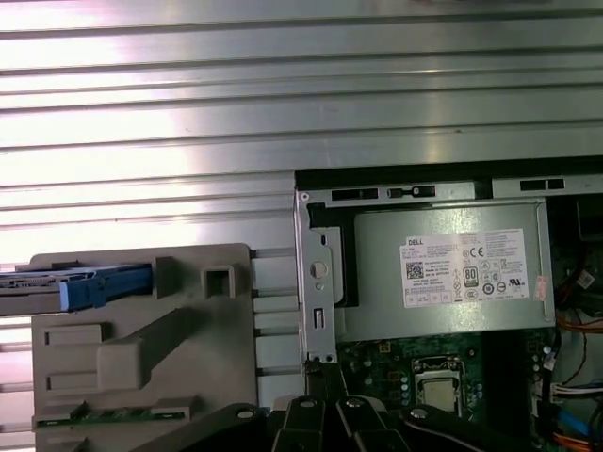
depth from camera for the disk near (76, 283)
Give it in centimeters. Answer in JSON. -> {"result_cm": 21.8}
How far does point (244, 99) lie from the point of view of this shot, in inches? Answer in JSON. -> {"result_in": 15.1}
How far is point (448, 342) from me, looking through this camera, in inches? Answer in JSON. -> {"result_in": 14.3}
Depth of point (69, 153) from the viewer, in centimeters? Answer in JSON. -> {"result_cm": 37.9}
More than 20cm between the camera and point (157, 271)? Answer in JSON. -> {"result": true}
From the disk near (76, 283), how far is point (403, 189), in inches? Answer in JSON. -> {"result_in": 7.9}
